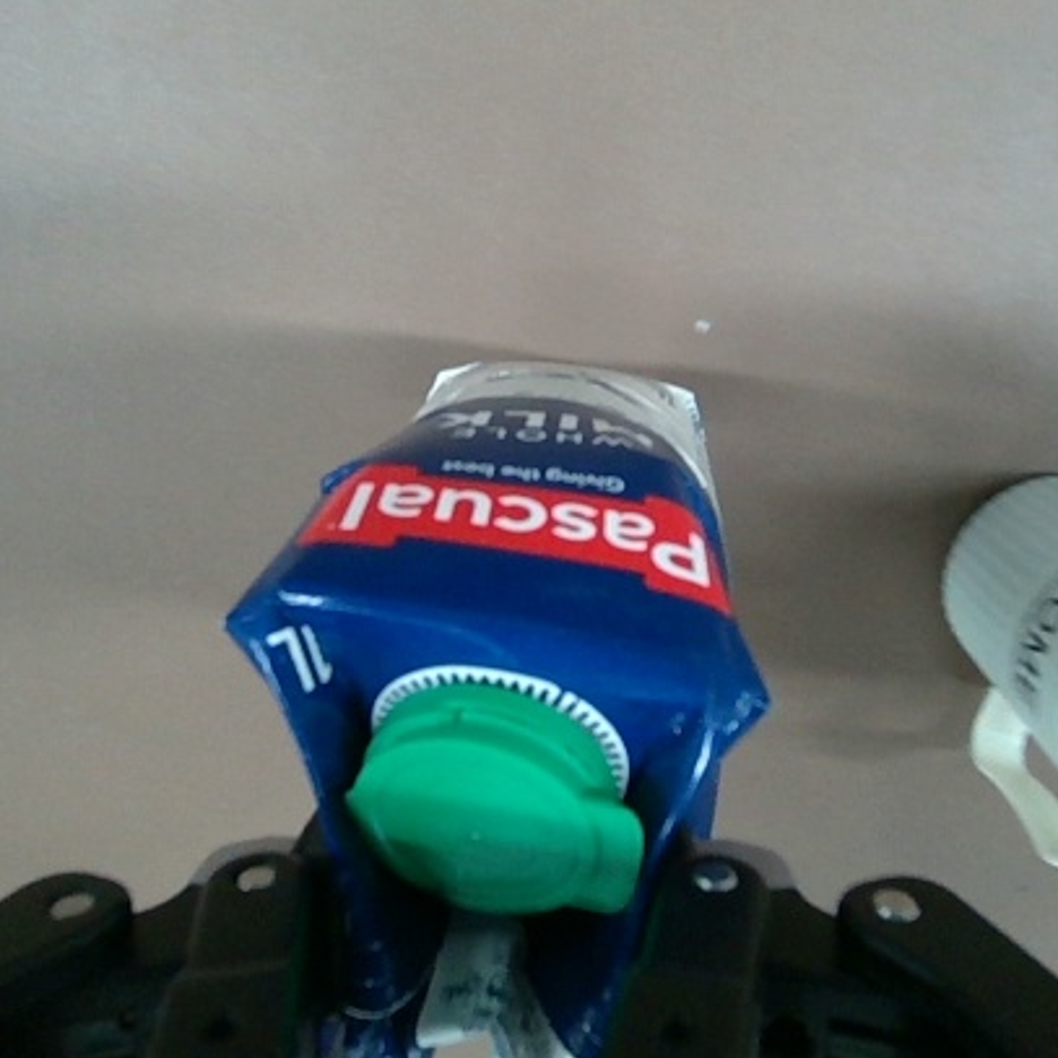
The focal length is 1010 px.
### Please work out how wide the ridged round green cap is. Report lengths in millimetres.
34 millimeters

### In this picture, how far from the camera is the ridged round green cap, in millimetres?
114 millimeters

